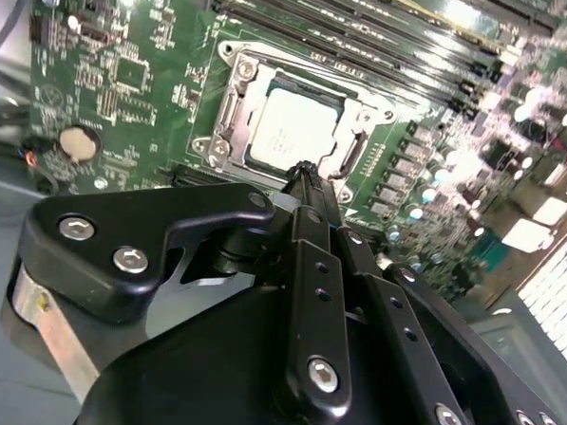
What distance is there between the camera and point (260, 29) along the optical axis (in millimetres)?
189

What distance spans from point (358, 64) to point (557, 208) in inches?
5.48

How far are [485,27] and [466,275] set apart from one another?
0.154 m

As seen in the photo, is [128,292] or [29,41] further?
[29,41]

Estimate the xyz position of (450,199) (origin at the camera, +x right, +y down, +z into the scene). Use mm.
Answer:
(107, -8, 241)

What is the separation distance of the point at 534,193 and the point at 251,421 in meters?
0.226

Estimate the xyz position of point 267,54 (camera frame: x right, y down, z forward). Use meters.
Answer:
(-0.008, -0.082, 0.194)

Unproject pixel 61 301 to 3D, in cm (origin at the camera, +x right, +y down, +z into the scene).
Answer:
(-4.3, 1.7, 7.2)

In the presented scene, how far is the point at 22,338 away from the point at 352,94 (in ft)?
0.594

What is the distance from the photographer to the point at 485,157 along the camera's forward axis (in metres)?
0.226

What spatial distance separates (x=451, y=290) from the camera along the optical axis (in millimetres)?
278

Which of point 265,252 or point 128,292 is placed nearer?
point 128,292

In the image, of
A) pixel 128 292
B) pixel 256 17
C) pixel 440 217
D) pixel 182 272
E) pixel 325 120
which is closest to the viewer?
pixel 128 292

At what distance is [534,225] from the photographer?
216mm

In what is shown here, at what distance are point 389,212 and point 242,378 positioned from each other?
19.8 centimetres

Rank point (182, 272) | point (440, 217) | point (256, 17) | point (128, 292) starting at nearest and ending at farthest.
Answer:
point (128, 292), point (182, 272), point (256, 17), point (440, 217)

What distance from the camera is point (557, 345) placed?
0.648ft

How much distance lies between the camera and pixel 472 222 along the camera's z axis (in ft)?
0.803

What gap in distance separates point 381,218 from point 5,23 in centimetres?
24.5

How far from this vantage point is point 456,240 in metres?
0.258

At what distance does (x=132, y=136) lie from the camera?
0.723 ft

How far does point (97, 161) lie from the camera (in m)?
0.229

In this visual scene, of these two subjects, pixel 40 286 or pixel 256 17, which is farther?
pixel 256 17
